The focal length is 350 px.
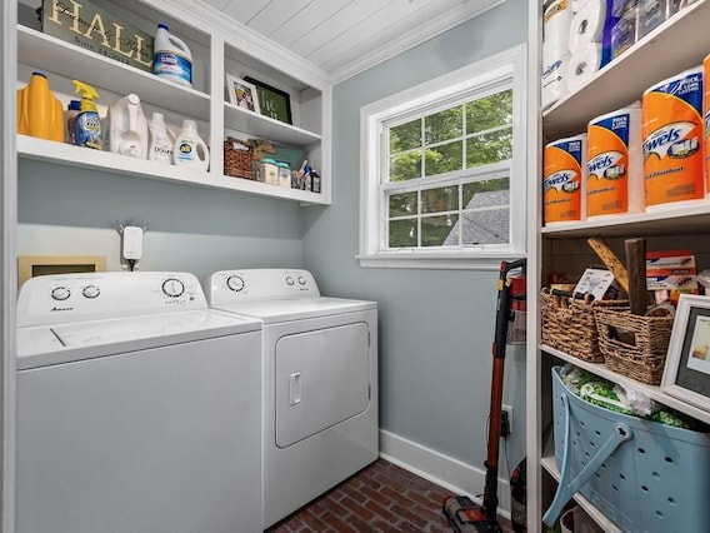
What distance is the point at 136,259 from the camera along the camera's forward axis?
1927mm

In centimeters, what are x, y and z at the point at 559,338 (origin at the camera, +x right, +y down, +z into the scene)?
(66, 23, 111)

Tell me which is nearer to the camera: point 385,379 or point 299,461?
point 299,461

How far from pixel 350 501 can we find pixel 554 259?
1.54 metres

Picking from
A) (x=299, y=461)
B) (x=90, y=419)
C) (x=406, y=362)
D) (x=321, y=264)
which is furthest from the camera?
(x=321, y=264)

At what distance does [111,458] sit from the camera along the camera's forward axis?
3.91 ft

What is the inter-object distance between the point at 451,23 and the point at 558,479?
2.09 metres

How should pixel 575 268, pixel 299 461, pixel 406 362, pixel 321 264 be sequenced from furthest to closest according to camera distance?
pixel 321 264
pixel 406 362
pixel 299 461
pixel 575 268

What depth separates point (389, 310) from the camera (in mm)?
2182

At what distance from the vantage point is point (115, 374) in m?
1.19

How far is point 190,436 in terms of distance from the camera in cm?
135

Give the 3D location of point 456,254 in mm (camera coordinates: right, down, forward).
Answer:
(541, -63, 1837)

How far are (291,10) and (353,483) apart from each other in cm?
254

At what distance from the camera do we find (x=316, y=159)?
2561 millimetres

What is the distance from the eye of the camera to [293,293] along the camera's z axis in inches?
93.2

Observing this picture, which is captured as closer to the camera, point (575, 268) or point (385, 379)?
point (575, 268)

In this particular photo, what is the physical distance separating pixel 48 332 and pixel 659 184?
194 cm

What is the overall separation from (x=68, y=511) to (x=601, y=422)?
5.14 feet

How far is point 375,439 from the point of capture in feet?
7.05

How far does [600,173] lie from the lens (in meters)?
0.94

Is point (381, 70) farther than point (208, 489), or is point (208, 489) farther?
point (381, 70)

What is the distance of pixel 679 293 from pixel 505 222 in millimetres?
1028

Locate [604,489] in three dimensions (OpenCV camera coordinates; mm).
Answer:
(655, 585, 895)
